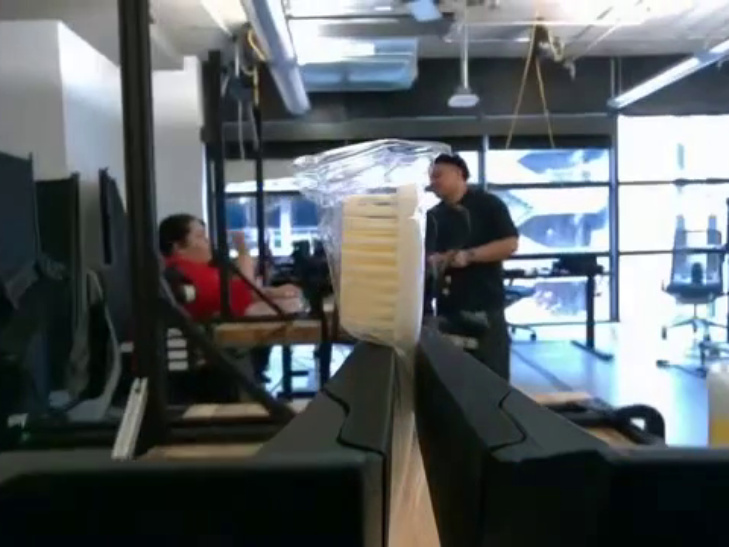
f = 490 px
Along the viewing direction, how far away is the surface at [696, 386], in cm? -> approximately 310 cm
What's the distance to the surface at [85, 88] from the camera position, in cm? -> approximately 381 cm
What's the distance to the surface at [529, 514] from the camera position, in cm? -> approximately 5 cm
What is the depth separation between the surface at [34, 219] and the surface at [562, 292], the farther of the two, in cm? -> approximately 111 cm
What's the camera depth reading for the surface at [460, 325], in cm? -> approximately 61 cm
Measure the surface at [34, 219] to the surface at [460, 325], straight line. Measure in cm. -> approximately 371 cm
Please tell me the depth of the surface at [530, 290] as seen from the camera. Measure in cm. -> approximately 450 cm
